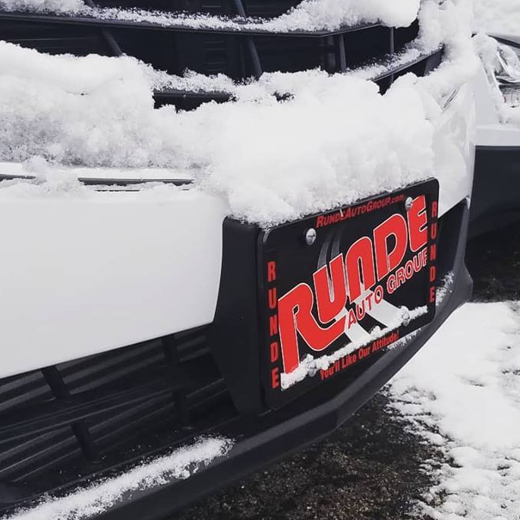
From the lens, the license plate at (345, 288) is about one hundred twenty-three centimetres away.
